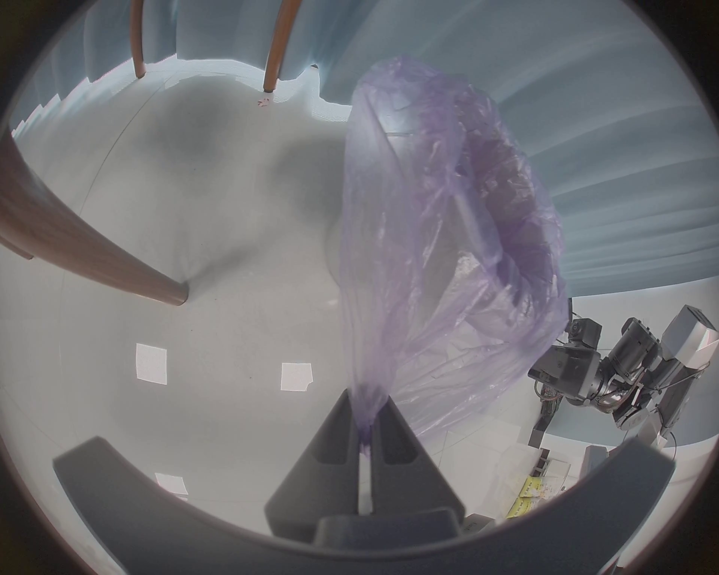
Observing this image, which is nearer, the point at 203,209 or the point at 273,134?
the point at 203,209

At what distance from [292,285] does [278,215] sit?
0.11 m

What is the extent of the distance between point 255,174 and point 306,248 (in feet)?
0.49

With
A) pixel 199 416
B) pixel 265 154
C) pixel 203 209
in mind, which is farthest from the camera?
pixel 265 154

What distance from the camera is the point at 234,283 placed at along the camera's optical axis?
0.785 feet

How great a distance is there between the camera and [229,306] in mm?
233

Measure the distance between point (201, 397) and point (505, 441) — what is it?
3.736 feet

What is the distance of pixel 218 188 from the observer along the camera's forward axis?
0.23m

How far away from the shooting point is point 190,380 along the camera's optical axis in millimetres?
189

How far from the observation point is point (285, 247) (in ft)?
0.91

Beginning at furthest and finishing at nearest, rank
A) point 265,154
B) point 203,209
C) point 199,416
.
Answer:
point 265,154 > point 203,209 > point 199,416

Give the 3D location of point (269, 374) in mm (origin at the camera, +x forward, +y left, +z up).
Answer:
(244, 128, -121)

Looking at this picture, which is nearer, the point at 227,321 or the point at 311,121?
the point at 227,321

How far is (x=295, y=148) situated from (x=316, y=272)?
0.23 meters

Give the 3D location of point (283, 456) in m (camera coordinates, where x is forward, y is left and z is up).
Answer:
(0.228, 0.118, -0.258)

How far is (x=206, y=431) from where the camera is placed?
185mm

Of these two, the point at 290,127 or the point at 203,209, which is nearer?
the point at 203,209

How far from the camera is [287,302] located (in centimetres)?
27.1

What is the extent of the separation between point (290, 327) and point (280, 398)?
10.6 cm

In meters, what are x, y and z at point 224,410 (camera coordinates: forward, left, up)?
(0.205, 0.185, -0.168)

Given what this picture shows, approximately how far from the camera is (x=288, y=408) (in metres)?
0.25

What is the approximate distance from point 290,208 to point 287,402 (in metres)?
0.29

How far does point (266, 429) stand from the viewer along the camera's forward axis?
0.23 m
